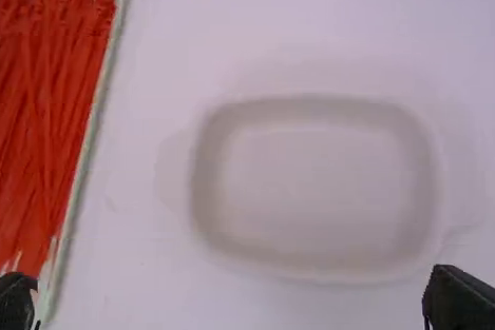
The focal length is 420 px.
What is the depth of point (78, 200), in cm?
38.5
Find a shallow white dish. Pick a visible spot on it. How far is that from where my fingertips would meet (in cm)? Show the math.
Where the fingertips would meet: at (231, 293), depth ≈ 9.5 cm
Shallow white dish: at (315, 187), depth ≈ 34.4 cm
Ahead = object depth − fingertip depth = 34.4 − 9.5 = 24.9 cm
Right of the fingertips ≈ 7.1 cm
Down from the fingertips ≈ 0.3 cm
Straight-line distance = √(ahead² + right² + down²) = √(24.9² + 7.1² + 0.3²) = 25.9 cm
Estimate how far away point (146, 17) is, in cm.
43.3
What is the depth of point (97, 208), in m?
0.38
